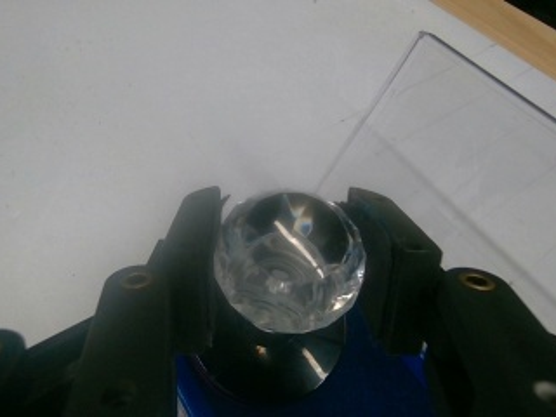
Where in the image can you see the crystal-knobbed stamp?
[289, 259]

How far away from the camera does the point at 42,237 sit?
0.165 metres

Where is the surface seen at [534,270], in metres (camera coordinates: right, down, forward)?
(0.120, 0.029, 0.185)

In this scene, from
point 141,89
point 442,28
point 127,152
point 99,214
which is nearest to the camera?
point 99,214

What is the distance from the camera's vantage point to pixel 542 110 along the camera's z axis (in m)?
0.250

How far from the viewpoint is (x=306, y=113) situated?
226 mm

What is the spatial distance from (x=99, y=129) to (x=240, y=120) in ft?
0.258

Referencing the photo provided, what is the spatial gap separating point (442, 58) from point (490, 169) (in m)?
0.099

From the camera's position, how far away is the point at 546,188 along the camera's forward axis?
0.214 m

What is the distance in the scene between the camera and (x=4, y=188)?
176 millimetres

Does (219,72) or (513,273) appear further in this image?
(219,72)

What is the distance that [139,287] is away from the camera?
0.228 feet

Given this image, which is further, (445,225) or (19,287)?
(445,225)

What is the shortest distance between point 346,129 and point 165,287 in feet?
0.574

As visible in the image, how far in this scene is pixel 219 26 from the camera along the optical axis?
264 mm

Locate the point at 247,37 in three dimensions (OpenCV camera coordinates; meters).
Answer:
(-0.022, -0.119, 0.261)

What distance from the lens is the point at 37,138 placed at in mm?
195

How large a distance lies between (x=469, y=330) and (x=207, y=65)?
22.4 cm
